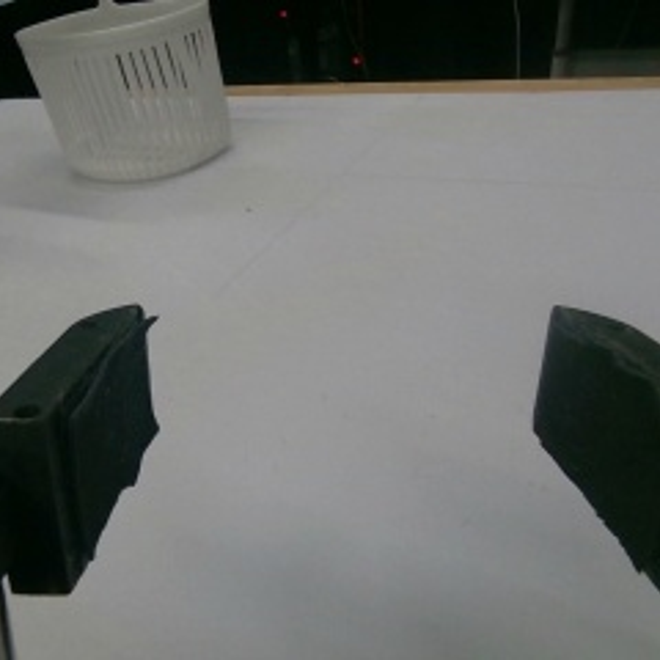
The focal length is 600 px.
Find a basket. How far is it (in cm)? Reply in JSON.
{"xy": [127, 89], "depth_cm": 35.4}
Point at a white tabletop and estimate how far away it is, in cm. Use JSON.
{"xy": [375, 248], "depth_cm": 28.0}
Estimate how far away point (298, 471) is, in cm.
18.3
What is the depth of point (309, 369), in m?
0.22
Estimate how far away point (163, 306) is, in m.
0.27
